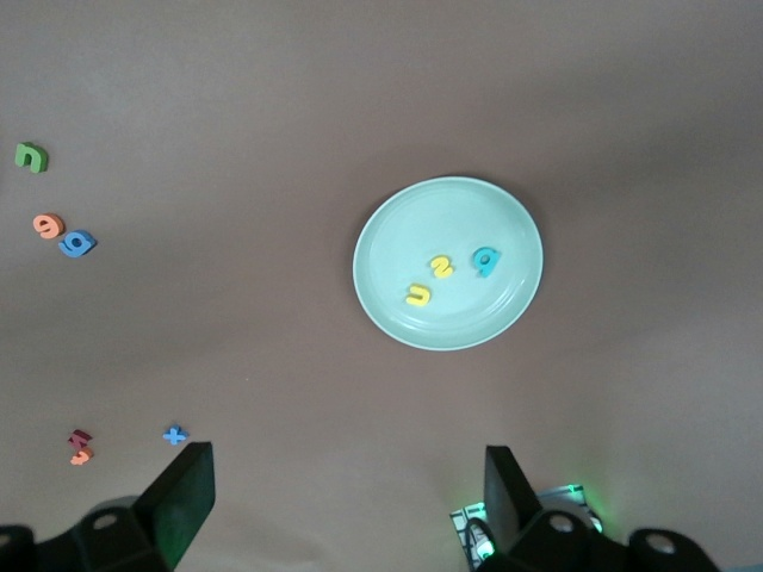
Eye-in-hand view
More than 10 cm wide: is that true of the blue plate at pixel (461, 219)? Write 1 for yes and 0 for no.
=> 1
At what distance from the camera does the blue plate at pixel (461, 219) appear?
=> 479 mm.
